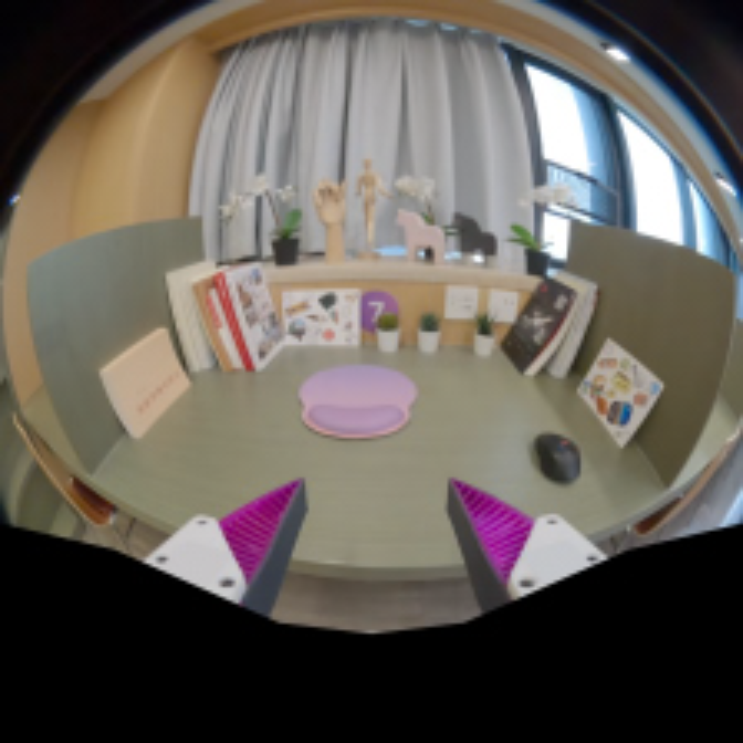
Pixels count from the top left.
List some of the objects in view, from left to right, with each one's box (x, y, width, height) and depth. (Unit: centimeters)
- book: [100, 328, 89, 110]; 46.4 cm
- book: [166, 262, 50, 110]; 62.5 cm
- book: [192, 269, 50, 103]; 57.2 cm
- book: [216, 265, 69, 107]; 65.8 cm
- white orchid plant: [219, 172, 83, 67]; 61.2 cm
- book: [282, 289, 80, 56]; 76.1 cm
- purple mouse pad: [299, 365, 119, 73]; 54.2 cm
- wooden hand model: [315, 179, 30, 83]; 68.6 cm
- wooden mannequin figure: [355, 159, 36, 96]; 74.7 cm
- small potted plant: [375, 312, 23, 40]; 72.4 cm
- pink horse figurine: [395, 209, 49, 56]; 73.6 cm
- white orchid plant: [395, 176, 59, 60]; 73.2 cm
- small potted plant: [418, 312, 23, 43]; 72.3 cm
- small potted plant: [474, 312, 20, 46]; 70.8 cm
- book: [501, 279, 76, 96]; 61.8 cm
- white orchid plant: [507, 182, 70, 70]; 51.4 cm
- black computer mouse: [534, 435, 46, 49]; 34.5 cm
- book: [547, 272, 50, 106]; 59.7 cm

